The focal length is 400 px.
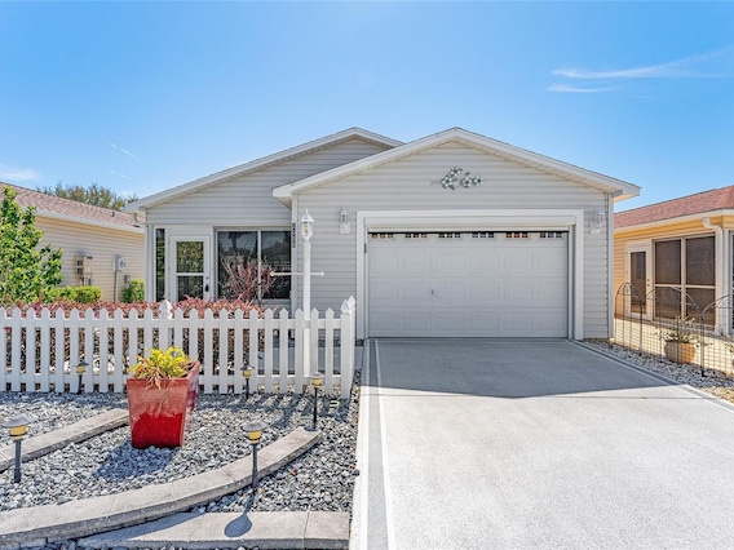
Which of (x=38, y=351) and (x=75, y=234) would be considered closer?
(x=38, y=351)

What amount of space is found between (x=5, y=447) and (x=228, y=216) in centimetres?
724

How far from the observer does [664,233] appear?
1111cm

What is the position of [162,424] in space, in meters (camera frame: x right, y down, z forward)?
(-1.60, 1.16, 3.16)

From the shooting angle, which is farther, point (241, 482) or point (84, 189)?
point (84, 189)

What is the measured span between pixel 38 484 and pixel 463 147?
26.2 feet

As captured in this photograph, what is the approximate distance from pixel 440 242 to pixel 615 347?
3900 millimetres

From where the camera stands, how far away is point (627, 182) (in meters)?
7.86

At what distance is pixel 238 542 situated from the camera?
6.90 feet

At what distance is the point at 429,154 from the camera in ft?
27.2

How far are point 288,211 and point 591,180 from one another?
6539 mm

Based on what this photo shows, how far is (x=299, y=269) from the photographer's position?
8.41 meters

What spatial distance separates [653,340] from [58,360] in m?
10.4

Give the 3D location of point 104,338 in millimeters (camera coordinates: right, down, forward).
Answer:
(-2979, 723, 4600)

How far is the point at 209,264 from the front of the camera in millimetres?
9749

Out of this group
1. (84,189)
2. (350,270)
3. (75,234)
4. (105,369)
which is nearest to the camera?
(105,369)

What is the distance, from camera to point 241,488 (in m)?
2.61

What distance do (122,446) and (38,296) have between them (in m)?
4.62

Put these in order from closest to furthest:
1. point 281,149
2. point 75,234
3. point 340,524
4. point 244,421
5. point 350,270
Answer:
point 340,524 → point 244,421 → point 350,270 → point 281,149 → point 75,234

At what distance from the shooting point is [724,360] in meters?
6.78

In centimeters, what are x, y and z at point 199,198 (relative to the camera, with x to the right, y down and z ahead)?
(-404, -185, 977)

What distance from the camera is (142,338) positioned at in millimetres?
4982

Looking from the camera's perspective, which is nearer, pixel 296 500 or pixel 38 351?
pixel 296 500
